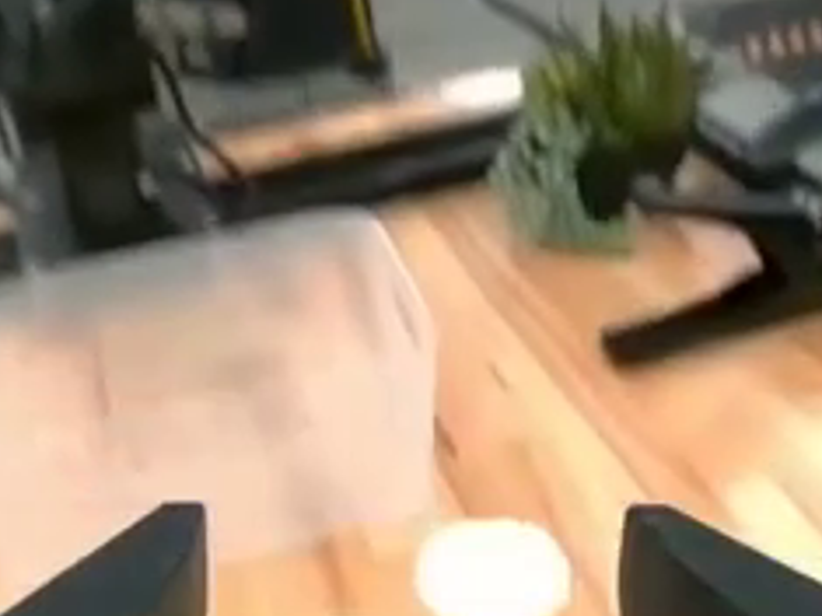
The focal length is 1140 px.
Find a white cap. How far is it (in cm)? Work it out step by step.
Pixel: (494, 568)
Edge pixels: (417, 582), (571, 582)
Span in pixels = 571 − 417 = 154 px
Physical span ≈ 4.6 cm
Depth = focal length × physical span ÷ span in pixels = 1140 × 4.6 ÷ 154 = 34.1 cm
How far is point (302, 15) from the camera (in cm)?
209.8
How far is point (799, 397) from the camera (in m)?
0.50
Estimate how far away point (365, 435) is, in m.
0.44
